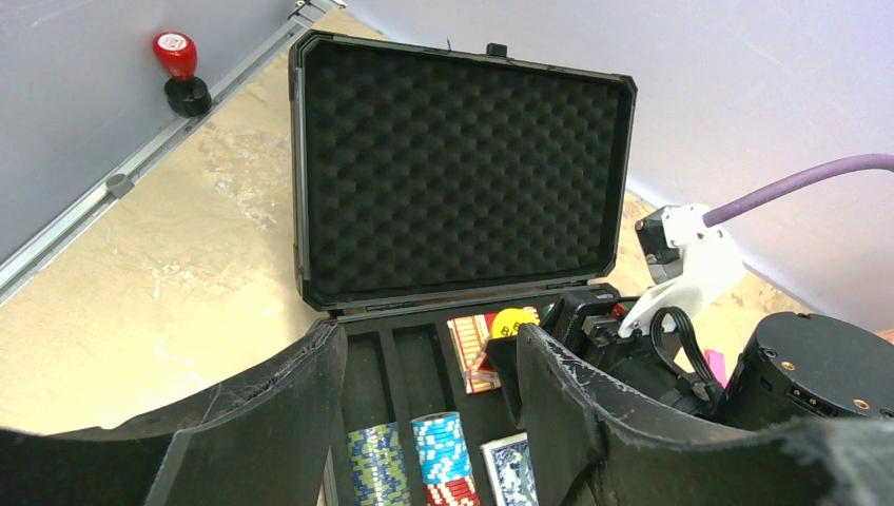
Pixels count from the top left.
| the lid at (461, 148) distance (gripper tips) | 291 mm |
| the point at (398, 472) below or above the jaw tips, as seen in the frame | below |
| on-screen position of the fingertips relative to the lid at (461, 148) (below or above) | below |
